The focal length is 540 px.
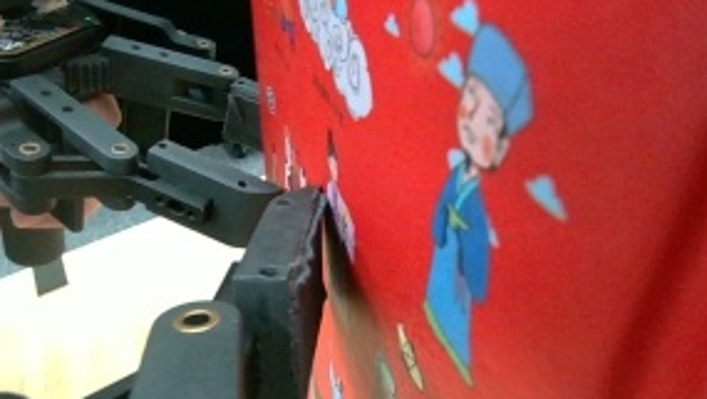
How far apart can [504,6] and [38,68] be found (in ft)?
0.58

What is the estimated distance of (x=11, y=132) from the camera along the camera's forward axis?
15.1 centimetres

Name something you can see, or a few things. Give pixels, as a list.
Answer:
- book [651, 147]

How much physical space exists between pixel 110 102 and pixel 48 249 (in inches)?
3.07

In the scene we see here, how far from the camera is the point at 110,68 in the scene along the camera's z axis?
0.647 ft

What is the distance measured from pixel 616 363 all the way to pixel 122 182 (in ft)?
0.47

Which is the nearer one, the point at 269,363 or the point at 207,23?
the point at 269,363

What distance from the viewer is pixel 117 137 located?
15.9cm

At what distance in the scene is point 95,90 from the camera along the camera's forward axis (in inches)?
7.77

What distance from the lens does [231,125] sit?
0.688ft

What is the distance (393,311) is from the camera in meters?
0.09

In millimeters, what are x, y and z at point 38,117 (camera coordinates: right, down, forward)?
(-95, -25, 164)

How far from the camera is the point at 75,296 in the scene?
1.234ft

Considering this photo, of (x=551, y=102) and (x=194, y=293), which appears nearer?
(x=551, y=102)

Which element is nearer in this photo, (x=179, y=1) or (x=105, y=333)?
(x=105, y=333)

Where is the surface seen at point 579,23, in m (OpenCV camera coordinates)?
(0.016, -0.013, 0.038)

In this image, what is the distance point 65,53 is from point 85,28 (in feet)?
0.04

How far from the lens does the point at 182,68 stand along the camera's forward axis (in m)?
0.20
